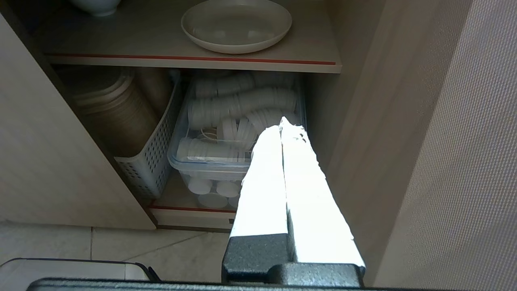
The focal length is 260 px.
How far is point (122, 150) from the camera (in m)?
0.602
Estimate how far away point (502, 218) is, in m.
0.148
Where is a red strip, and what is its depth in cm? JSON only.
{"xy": [54, 55], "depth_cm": 44.5}
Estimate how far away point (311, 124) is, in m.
0.624
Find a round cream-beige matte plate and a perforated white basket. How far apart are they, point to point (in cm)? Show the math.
Round cream-beige matte plate: at (232, 26), depth ≈ 50.8 cm
Perforated white basket: at (146, 168), depth ≈ 62.8 cm
Offset in the image plane ≈ 36.1 cm
Depth offset = 62.8 − 50.8 = 12.0 cm
Straight-line distance = √(offset in the image plane² + depth offset²) = √(36.1² + 12.0²) = 38.0 cm
